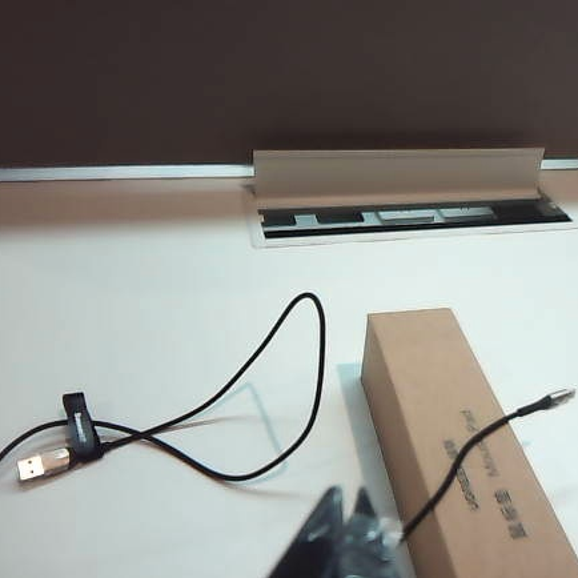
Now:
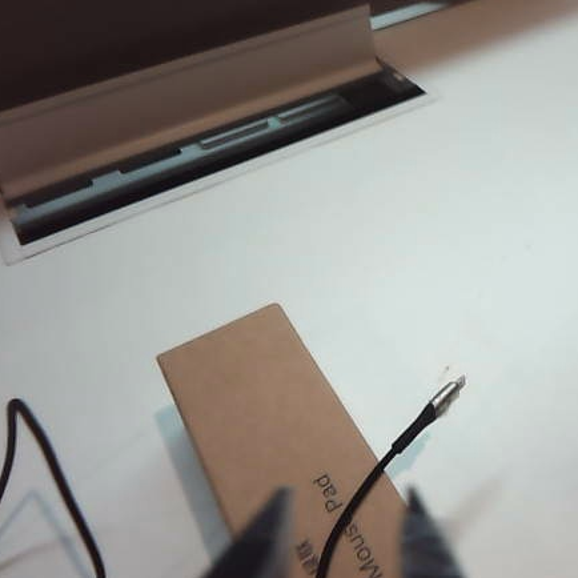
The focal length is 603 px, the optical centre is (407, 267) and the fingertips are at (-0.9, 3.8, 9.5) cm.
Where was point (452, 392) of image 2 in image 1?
[564, 396]
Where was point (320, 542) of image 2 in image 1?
[460, 444]
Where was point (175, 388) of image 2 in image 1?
[376, 334]
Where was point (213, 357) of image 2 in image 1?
[405, 325]
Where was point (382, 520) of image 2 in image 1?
[503, 447]
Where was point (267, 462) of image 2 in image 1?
[432, 391]
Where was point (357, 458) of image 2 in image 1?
[492, 410]
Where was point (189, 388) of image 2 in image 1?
[386, 337]
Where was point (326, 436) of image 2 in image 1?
[473, 391]
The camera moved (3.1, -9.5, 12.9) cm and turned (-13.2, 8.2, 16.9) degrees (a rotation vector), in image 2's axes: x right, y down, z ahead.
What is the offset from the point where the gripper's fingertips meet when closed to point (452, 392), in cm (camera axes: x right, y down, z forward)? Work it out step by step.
Same point in image 1: (564, 396)
Lens distortion: small
Corrected for the turn = (564, 396) rotated by (13.2, -8.2, -16.9) degrees = (483, 219)
Shift in y = 219 − 392 = -173 px
Pixels from centre = 219 − 267 = -48 px
Depth = (focal length × move down − pixels from centre × move ahead) / shift = (603 × (-9.5) − (-48) × 12.9) / (-173) = (-5728.5 − (-619.2)) / (-173) = -5109.3 / (-173) = 29.5 cm
Right of the camera = (x − centre x) × depth / focal length = (452 − 407) × 29.5 / 603 = 2.2 cm
Down from the camera = (y − centre y) × depth / focal length = (392 − 267) × 29.5 / 603 = 6.1 cm
Offset = (right, down, depth) − fingertips = (2.2, 6.1, 29.5) − (-0.9, 3.8, 9.5) = (3.1, 2.3, 20.0) cm
Would closing now pinch that exact spot? no
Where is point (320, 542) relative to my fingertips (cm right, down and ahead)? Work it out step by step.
Same point in image 1: (460, 444)
Lens distortion: small
Corrected for the turn = (460, 444) rotated by (13.2, -8.2, -16.9) degrees = (401, 292)
Shift in y = 292 − 542 = -250 px
Pixels from centre = 292 − 267 = 25 px
Depth = (focal length × move down − pixels from centre × move ahead) / shift = (603 × (-9.5) − 25 × 12.9) / (-250) = (-5728.5 − 322.5) / (-250) = -6051 / (-250) = 24.2 cm
Right of the camera = (x − centre x) × depth / focal length = (320 − 407) × 24.2 / 603 = -3.5 cm
Down from the camera = (y − centre y) × depth / focal length = (542 − 267) × 24.2 / 603 = 11.0 cm
Offset = (right, down, depth) − fingertips = (-3.5, 11.0, 24.2) − (-0.9, 3.8, 9.5) = (-2.6, 7.2, 14.7) cm
Would closing now pinch that exact spot? no
